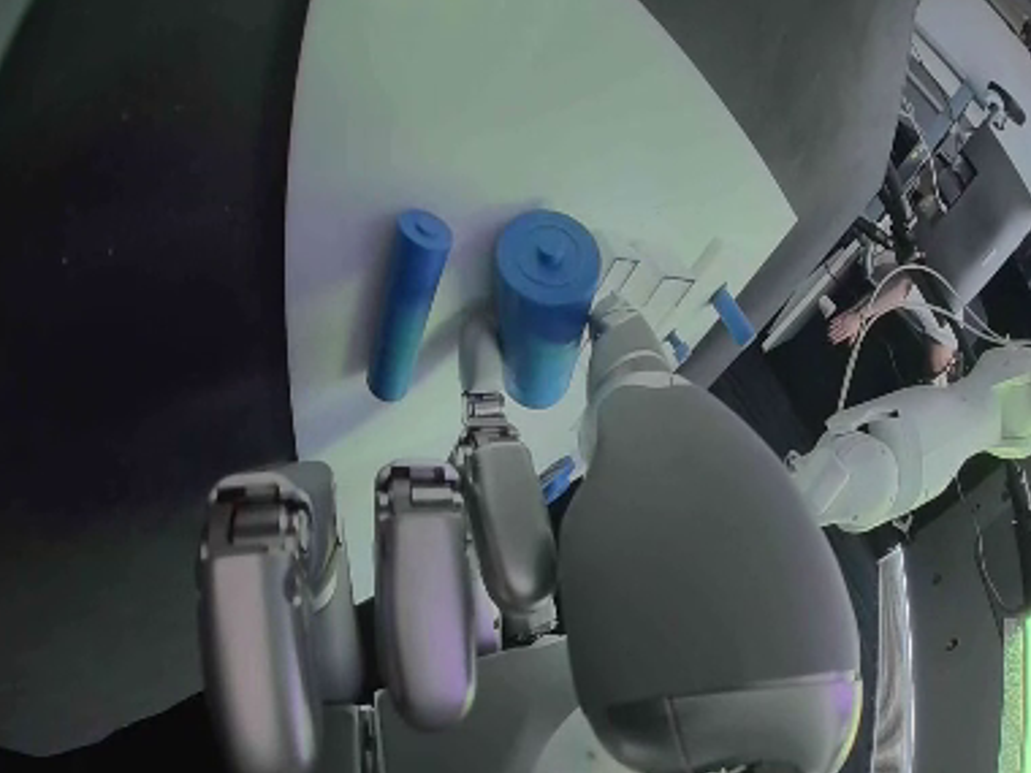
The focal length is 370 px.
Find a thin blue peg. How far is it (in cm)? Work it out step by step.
Location: (408, 305)
Opposite edges: (385, 402), (427, 211)
Size in the image = sqrt((427 - 385)^2 + (402 - 211)^2) = 196 px
Real size: about 4.9 cm
Distance from the camera = focal length * real size / size in the image = 370 * 4.9 / 196 = 9.3 cm
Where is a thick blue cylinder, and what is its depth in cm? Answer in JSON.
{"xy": [535, 305], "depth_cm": 10.4}
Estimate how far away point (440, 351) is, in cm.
13.3
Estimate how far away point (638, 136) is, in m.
0.111
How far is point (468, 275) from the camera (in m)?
0.114
